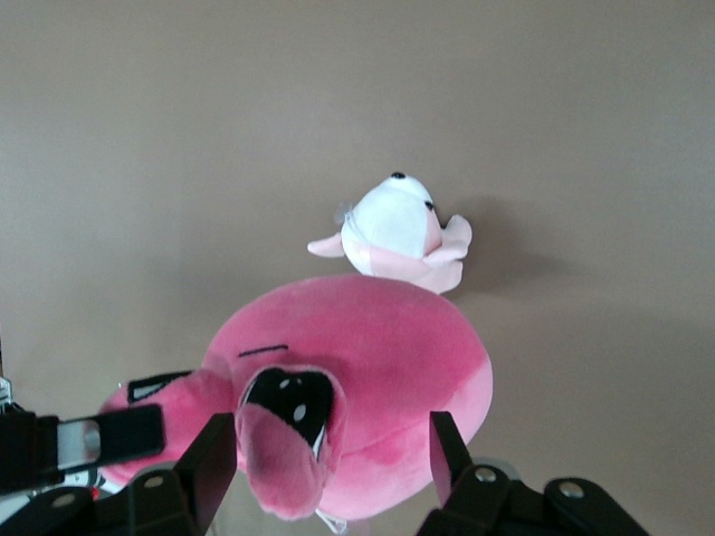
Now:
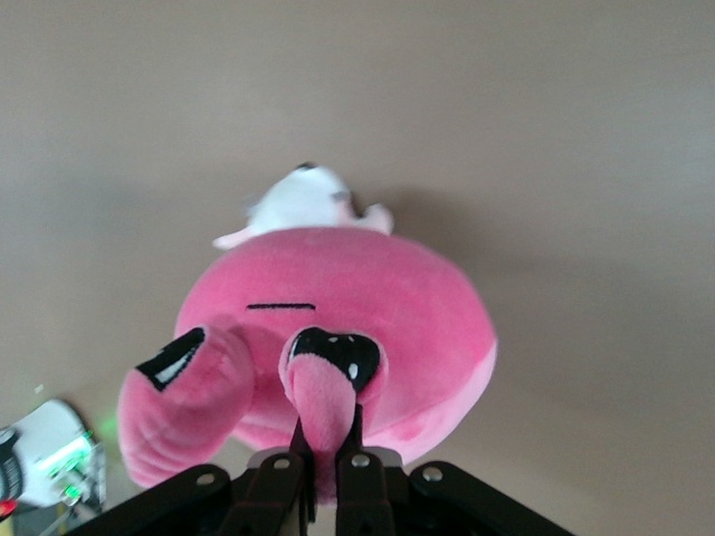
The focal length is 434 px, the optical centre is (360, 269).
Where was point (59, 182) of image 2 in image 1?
[151, 193]
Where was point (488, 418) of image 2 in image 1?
[571, 435]
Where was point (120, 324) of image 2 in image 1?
[198, 327]
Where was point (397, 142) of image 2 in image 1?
[481, 153]
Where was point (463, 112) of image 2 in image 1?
[551, 123]
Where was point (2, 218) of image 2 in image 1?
[98, 226]
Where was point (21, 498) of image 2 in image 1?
[102, 487]
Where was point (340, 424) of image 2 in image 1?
moved
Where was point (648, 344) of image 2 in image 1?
out of view
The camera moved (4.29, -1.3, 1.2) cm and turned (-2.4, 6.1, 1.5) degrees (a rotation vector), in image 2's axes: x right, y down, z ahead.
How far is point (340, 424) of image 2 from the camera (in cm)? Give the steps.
In image 1: it moved, so can't triangulate
Estimated depth ≈ 13.2 cm
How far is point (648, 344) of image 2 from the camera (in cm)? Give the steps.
In image 1: out of view, so can't triangulate
Estimated depth ≈ 45.5 cm
